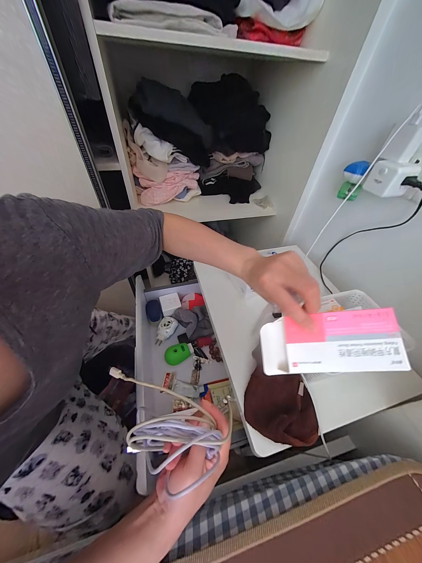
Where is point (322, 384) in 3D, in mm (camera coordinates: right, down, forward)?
(228, 210, 390)

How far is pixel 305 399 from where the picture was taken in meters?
0.357

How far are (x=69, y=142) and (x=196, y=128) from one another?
417mm

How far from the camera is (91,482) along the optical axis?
1.179 ft

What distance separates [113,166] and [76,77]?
0.166 metres

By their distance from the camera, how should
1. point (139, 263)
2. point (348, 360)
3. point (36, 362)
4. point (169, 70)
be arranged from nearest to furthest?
point (36, 362) → point (348, 360) → point (139, 263) → point (169, 70)

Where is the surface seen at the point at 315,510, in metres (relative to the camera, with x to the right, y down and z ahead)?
(0.133, 0.291, 0.244)

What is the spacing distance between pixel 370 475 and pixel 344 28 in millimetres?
1044

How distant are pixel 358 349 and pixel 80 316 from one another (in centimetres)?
35.1

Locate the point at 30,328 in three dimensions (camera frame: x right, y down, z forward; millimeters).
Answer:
(-181, 48, 192)

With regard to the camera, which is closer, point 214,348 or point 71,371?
point 71,371

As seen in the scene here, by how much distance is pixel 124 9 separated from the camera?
0.367m

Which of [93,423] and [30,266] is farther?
[93,423]

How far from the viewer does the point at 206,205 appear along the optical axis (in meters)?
0.777

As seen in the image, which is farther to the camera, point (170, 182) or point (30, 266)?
point (170, 182)

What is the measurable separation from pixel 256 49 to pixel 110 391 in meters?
1.048

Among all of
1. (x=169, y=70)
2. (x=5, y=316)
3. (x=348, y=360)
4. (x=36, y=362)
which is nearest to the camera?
(x=5, y=316)

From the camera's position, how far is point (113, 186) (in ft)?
1.838

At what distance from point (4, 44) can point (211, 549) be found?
76.7cm

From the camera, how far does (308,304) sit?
22.4cm

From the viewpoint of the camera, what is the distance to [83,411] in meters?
0.465

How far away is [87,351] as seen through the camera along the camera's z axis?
591 millimetres

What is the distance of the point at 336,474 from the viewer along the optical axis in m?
0.284
